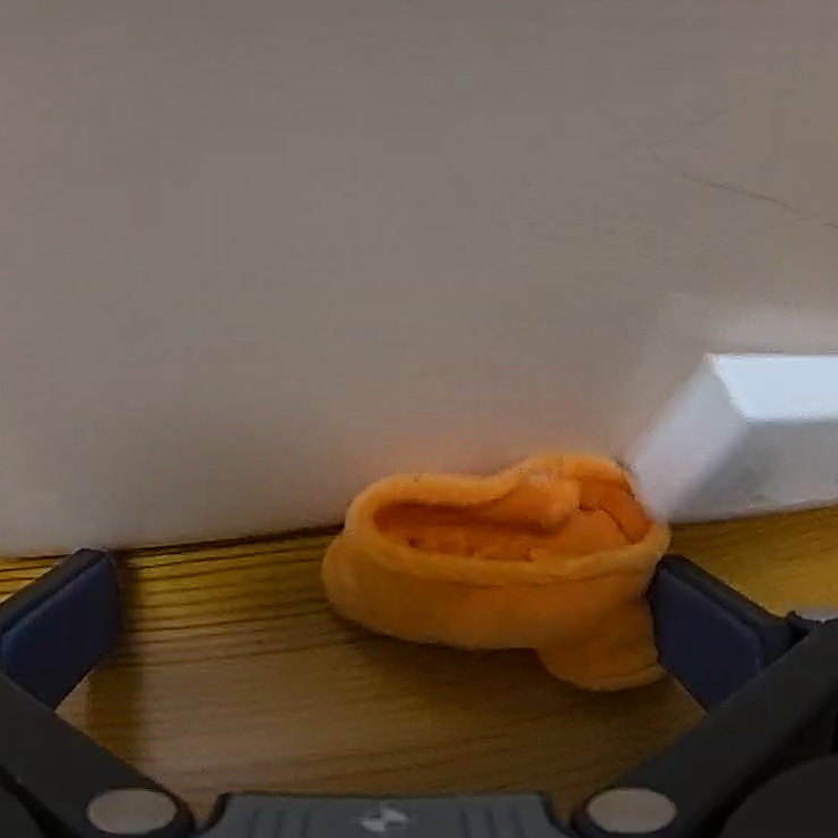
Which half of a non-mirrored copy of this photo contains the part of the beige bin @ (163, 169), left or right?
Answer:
Left
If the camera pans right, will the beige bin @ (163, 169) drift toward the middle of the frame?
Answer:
No
